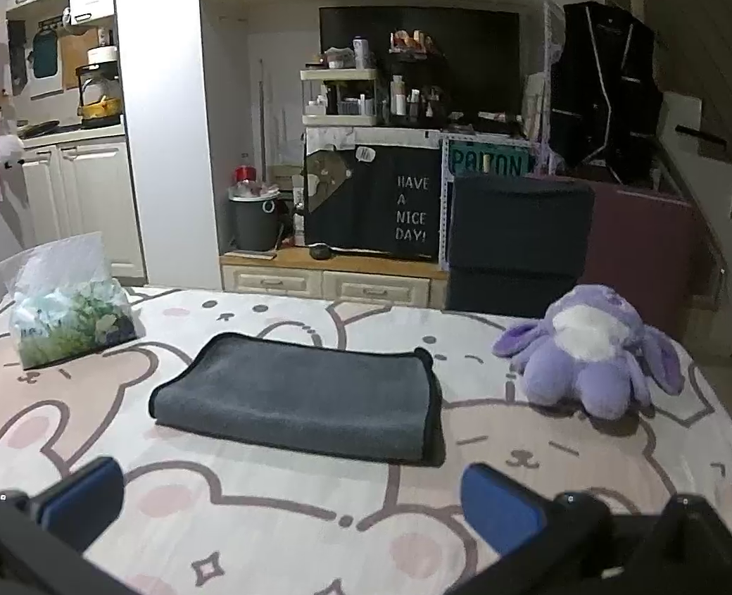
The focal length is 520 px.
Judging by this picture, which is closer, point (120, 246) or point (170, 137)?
point (170, 137)

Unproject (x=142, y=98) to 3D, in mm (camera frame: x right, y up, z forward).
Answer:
(-1002, 951, 2155)

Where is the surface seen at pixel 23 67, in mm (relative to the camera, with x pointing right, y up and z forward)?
(-2130, 1560, 2622)

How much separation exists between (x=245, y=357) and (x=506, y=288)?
935 millimetres

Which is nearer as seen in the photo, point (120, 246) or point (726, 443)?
point (726, 443)

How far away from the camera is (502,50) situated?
2.258 m

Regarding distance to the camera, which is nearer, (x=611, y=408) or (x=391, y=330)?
(x=611, y=408)

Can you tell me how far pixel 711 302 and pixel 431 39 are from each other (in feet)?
5.749

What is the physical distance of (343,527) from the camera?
1.362 ft

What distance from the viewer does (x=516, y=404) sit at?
58.2 centimetres

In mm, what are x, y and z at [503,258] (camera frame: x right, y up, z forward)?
(368, 106, 1367)

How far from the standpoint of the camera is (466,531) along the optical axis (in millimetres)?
413

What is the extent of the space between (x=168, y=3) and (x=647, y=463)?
2374 millimetres

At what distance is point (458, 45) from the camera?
7.485 ft

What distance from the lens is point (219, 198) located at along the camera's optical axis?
2.389 m

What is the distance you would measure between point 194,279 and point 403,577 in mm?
2351

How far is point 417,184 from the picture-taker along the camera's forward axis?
2241mm

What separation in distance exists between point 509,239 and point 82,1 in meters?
2.250

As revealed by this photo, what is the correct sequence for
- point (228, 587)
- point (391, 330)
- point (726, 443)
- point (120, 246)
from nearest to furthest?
point (228, 587) < point (726, 443) < point (391, 330) < point (120, 246)

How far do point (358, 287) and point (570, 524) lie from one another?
2317 millimetres

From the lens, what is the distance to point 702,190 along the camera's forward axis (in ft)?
6.322

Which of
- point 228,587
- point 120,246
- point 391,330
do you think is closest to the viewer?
point 228,587

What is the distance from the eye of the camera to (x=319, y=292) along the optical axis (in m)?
2.434
